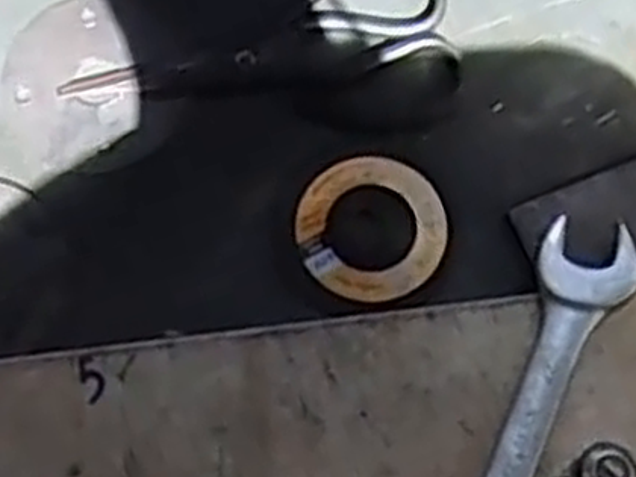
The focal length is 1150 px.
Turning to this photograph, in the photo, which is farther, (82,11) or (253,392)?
(82,11)

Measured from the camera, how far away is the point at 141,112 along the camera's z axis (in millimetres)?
638

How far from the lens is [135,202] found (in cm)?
61.9

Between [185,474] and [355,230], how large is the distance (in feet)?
0.51

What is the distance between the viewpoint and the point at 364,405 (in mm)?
579

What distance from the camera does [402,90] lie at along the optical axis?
64.1cm

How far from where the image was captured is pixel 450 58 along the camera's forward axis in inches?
25.32

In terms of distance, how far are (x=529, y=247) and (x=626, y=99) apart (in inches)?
4.23

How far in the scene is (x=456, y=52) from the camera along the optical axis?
0.64m

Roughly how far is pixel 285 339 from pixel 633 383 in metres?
0.18

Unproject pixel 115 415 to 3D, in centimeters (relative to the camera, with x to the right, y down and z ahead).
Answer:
(-10.1, 8.8, 57.8)

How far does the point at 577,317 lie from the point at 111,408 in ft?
0.79

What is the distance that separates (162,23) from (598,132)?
0.25 metres

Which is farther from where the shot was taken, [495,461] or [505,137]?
[505,137]

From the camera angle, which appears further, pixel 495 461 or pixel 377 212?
pixel 377 212

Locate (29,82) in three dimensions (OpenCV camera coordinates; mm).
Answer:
(-164, -88, 649)

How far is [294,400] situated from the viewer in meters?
0.58

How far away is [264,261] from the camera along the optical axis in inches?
24.38

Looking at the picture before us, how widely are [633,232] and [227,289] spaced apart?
214mm

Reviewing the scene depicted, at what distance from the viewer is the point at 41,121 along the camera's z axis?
2.101ft

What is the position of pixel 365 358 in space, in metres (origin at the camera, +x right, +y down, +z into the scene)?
(0.024, 0.060, 0.585)
